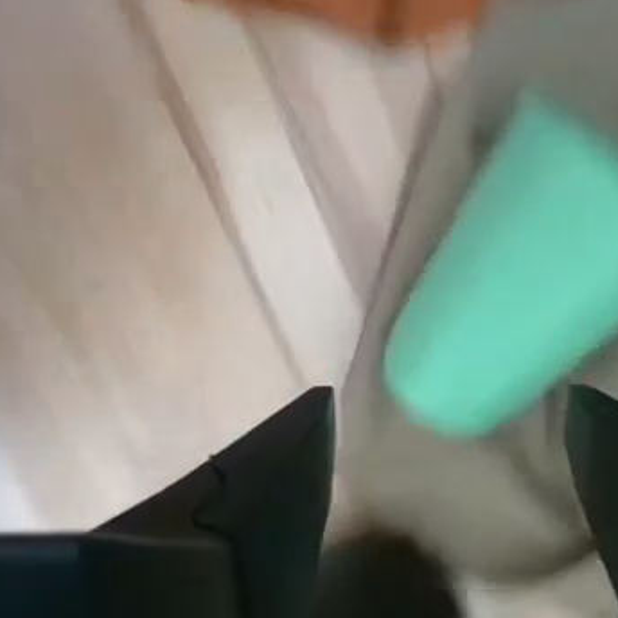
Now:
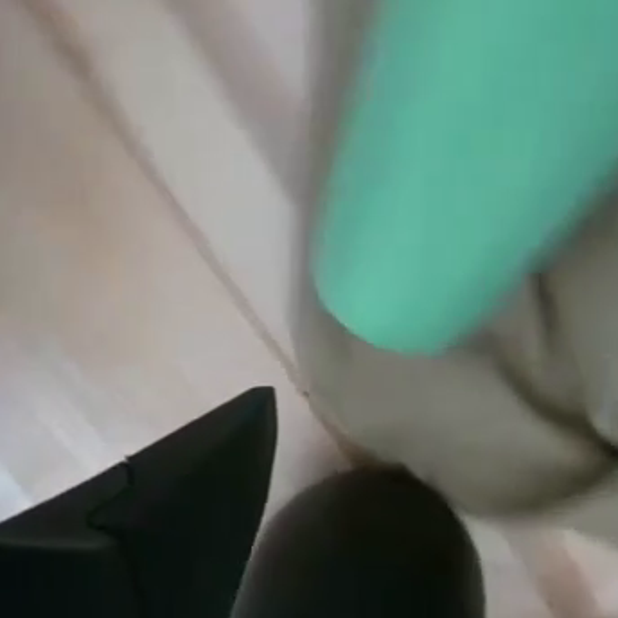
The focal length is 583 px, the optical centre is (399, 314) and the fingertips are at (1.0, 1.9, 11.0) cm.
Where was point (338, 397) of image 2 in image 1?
[368, 465]
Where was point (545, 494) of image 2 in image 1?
[532, 567]
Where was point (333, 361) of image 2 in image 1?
[371, 434]
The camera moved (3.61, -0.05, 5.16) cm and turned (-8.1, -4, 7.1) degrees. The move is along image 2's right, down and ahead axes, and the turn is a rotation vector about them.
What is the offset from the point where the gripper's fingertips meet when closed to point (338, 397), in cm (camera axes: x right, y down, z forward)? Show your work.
Match in image 1: (368, 465)
Lens distortion: small
Corrected for the turn = (368, 465) rotated by (8.1, 4, -7.1) degrees = (422, 380)
Disparity in x = 422 − 338 = 84 px
Pixels from centre = 422 − 399 = 23 px
Depth = (focal length × move right − pixels from centre × move ahead) / disparity = (583 × 3.61 − 23 × 5.16) / 84 = (2104.63 − 118.68) / 84 = 1985.95 / 84 = 23.6 cm
Right of the camera = (x − centre x) × depth / focal length = (338 − 399) × 23.6 / 583 = -2.5 cm
Down from the camera = (y − centre y) × depth / focal length = (397 − 314) × 23.6 / 583 = 3.4 cm
Offset = (right, down, depth) − fingertips = (-2.5, 3.4, 23.6) − (1.0, 1.9, 11.0) = (-3.5, 1.5, 12.6) cm
If I closed now, would that point be between the fingertips? no
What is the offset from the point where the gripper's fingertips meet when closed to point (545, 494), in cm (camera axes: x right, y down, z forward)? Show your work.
Match in image 1: (532, 567)
Lens distortion: small
Corrected for the turn = (532, 567) rotated by (8.1, 4, -7.1) degrees = (593, 458)
Disparity in x = 593 − 545 = 48 px
Pixels from centre = 593 − 399 = 194 px
Depth = (focal length × move right − pixels from centre × move ahead) / disparity = (583 × 3.61 − 194 × 5.16) / 48 = (2104.63 − 1001.04) / 48 = 1103.59 / 48 = 23.0 cm
Right of the camera = (x − centre x) × depth / focal length = (545 − 399) × 23.0 / 583 = 5.8 cm
Down from the camera = (y − centre y) × depth / focal length = (494 − 314) × 23.0 / 583 = 7.1 cm
Offset = (right, down, depth) − fingertips = (5.8, 7.1, 23.0) − (1.0, 1.9, 11.0) = (4.8, 5.2, 12.0) cm
If I closed now, would that point be between the fingertips? no
